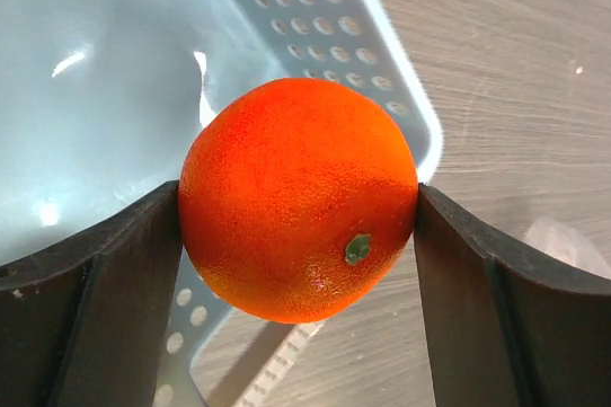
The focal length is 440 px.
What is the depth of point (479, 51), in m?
0.327
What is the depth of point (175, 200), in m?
0.135
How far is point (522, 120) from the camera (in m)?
0.385
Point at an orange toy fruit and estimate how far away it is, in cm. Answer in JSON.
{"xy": [299, 186], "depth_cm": 11.4}
